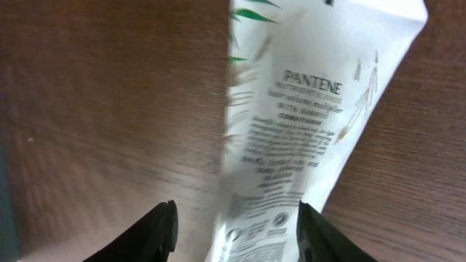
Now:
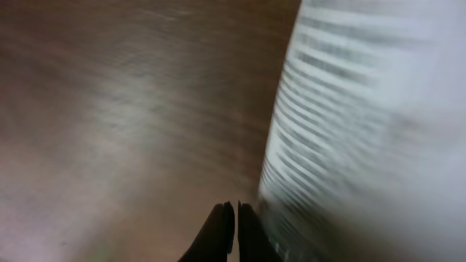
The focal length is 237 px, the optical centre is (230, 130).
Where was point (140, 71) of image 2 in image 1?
[216, 170]
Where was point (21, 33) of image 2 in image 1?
[135, 151]
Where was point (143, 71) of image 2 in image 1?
[218, 169]
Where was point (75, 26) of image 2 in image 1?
[171, 145]
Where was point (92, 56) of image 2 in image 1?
[182, 162]
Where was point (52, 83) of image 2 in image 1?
[152, 182]
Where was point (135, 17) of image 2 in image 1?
[212, 137]
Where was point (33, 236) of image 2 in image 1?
out of view
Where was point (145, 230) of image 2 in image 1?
out of view
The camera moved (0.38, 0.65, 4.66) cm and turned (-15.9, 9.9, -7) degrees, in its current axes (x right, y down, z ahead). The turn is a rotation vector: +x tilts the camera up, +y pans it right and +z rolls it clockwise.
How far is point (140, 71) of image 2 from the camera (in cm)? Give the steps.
In image 1: (216, 170)
Lens distortion: small
Corrected for the turn = (216, 170) rotated by (15.9, -9.9, 7) degrees = (173, 99)
Disparity in x = 173 - 140 = 33 px
Pixels from centre = 173 - 230 = -57 px
Depth = (focal length * move right - pixels from centre * move ahead) / disparity = (237 * 0.38 - (-57) * 4.66) / 33 = (90.06 - (-265.62)) / 33 = 355.68 / 33 = 10.8 cm
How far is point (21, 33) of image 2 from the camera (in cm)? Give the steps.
In image 1: (135, 151)
Lens distortion: small
Corrected for the turn = (135, 151) rotated by (15.9, -9.9, 7) degrees = (83, 67)
Disparity in x = 83 - 21 = 62 px
Pixels from centre = 83 - 230 = -147 px
Depth = (focal length * move right - pixels from centre * move ahead) / disparity = (237 * 0.38 - (-147) * 4.66) / 62 = (90.06 - (-685.02)) / 62 = 775.08 / 62 = 12.5 cm
